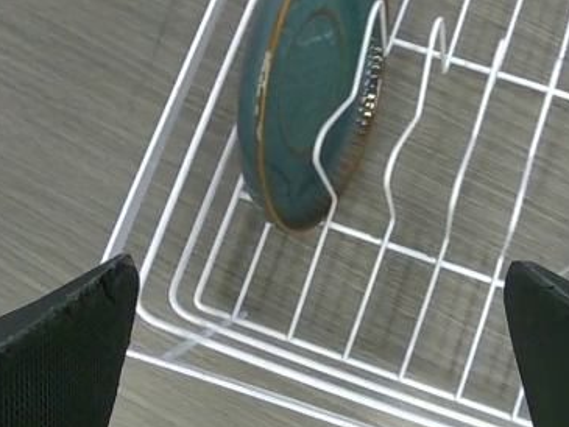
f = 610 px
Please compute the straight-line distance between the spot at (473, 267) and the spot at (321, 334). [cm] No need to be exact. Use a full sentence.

Measured in 3D, the distance from the spot at (473, 267) to the spot at (321, 334) is 9 centimeters.

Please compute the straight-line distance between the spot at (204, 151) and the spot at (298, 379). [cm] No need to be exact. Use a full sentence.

Measured in 3D, the distance from the spot at (204, 151) to the spot at (298, 379) is 14 centimeters.

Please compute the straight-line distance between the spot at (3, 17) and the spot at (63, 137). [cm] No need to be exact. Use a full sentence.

Measured in 3D, the distance from the spot at (3, 17) to the spot at (63, 137) is 8 centimeters.

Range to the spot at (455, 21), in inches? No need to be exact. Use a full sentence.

From the lens, the spot at (455, 21) is about 14 inches away.

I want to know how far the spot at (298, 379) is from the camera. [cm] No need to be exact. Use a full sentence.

The distance from the camera to the spot at (298, 379) is 33 centimeters.

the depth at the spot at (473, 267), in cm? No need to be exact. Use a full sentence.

Seen from the camera, the spot at (473, 267) lies at a depth of 33 centimeters.

